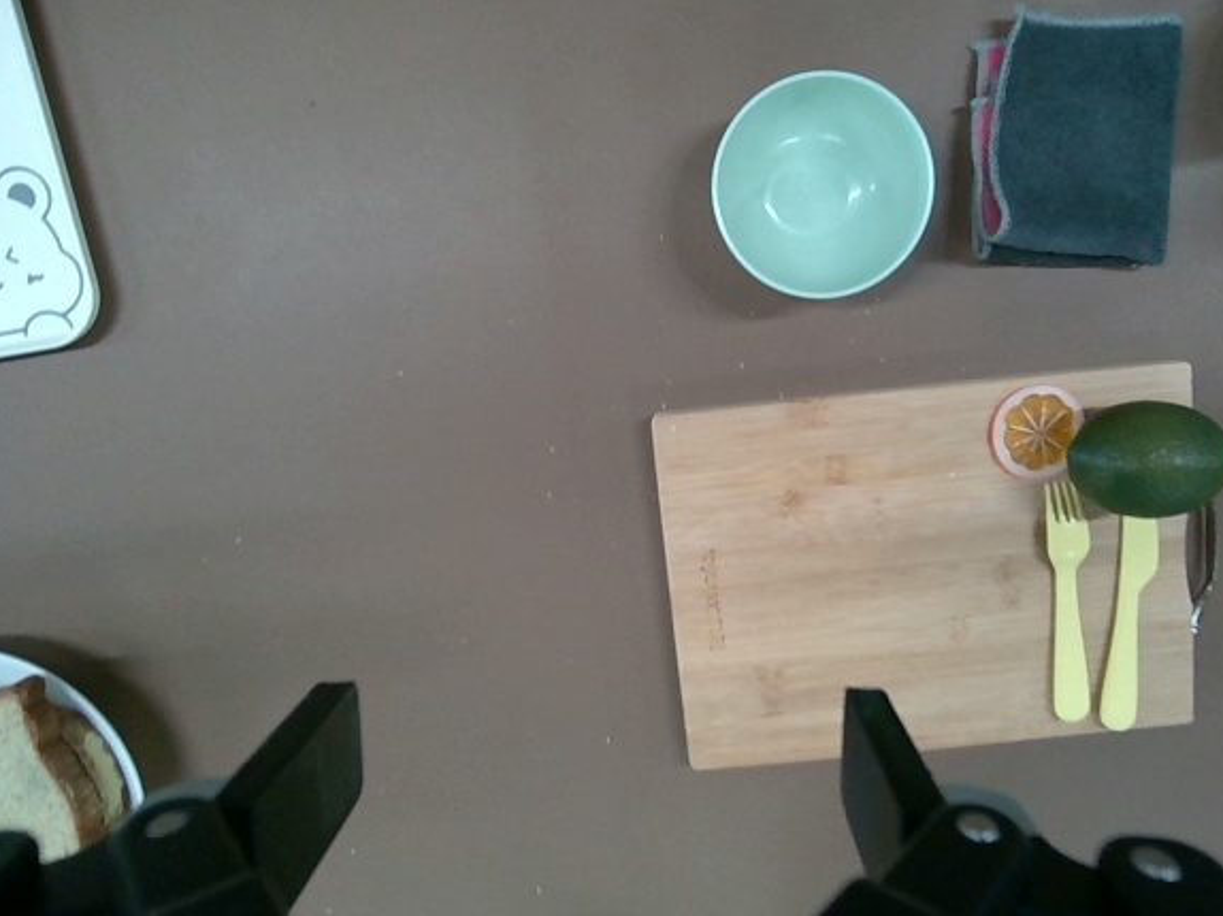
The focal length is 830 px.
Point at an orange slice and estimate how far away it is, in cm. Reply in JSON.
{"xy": [1034, 424], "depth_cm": 49.7}
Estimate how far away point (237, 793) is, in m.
0.114
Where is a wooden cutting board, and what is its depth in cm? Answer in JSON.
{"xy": [851, 542], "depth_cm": 51.5}
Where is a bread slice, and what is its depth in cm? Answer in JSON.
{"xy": [35, 787], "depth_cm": 49.8}
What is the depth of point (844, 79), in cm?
43.8
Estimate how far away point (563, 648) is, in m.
0.543
